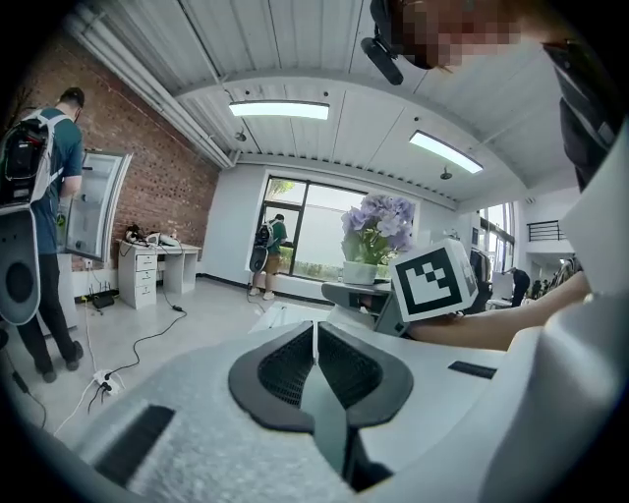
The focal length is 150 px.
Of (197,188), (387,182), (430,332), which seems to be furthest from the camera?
(387,182)

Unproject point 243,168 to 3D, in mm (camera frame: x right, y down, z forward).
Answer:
(-1562, -1779, 2838)

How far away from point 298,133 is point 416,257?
8.899ft

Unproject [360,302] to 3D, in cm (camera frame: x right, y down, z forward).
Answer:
(5.7, 6.6, 17.6)

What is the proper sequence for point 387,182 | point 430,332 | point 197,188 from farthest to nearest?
point 387,182, point 197,188, point 430,332

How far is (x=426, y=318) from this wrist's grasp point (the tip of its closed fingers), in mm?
103

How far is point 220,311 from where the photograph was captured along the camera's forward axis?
67.88 inches

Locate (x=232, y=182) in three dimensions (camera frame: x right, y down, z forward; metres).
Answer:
(-1.780, -1.463, 2.824)

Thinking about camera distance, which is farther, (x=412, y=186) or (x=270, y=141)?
(x=412, y=186)

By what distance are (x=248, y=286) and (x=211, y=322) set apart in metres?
1.397

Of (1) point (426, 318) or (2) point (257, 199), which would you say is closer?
(1) point (426, 318)

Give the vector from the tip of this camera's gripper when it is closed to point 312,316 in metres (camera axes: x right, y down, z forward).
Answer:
(-0.019, 0.215, 0.453)

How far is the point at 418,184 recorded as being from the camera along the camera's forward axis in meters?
2.694

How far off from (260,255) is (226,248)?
1.071 metres

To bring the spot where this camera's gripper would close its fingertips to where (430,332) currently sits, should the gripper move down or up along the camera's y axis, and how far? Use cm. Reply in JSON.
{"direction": "down", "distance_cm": 2.8}

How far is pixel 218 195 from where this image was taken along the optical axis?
2.804 meters

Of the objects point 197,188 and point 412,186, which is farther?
point 412,186

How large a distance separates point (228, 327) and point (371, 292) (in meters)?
1.866

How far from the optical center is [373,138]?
1.833m

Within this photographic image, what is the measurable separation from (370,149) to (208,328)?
3373 millimetres

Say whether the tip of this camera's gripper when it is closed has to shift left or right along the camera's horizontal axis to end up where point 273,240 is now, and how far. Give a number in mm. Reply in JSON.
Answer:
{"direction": "left", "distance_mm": 671}

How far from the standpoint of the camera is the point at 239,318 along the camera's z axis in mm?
1705

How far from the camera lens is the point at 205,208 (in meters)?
2.639

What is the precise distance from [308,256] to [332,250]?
54.3 centimetres

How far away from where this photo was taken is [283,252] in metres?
3.121

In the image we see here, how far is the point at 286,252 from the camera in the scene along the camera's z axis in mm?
3121

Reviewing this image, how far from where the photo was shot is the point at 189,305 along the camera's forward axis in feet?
5.273
